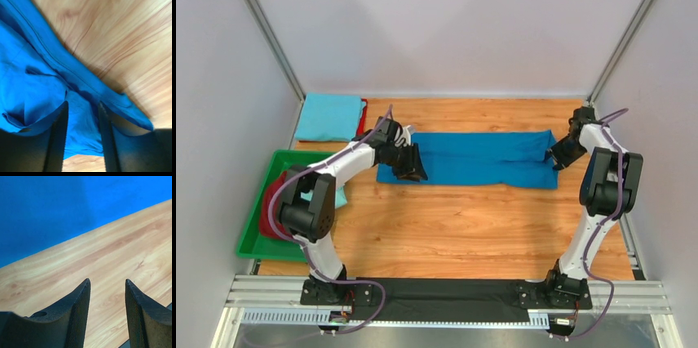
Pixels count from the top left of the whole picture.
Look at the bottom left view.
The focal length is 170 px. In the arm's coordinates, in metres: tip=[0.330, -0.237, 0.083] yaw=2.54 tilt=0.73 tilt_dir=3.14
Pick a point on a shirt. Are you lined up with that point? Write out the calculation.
Shirt: at (33, 205)
Going straight down, the gripper lands at: (73, 256)
Offset right in the picture ~ -0.036 m
Offset up in the picture ~ 0.064 m
Picture right, in the arm's axes = (cos(yaw), sin(yaw)) = (cos(2.54), sin(2.54)) = (-0.824, 0.566)
Picture up, in the arm's axes = (-sin(yaw), cos(yaw)) = (-0.566, -0.824)
Move = offset right * picture right + offset up * picture up = -0.036 * (-0.824, 0.566) + 0.064 * (-0.566, -0.824) = (-0.007, -0.073) m
Target = tip + move = (0.330, -0.237) + (-0.007, -0.073) = (0.323, -0.310) m
Length of the move = sqrt((-0.007)**2 + (-0.073)**2) = 0.073 m
Lined up (within 0.02 m)? 0.073 >= 0.02, so no
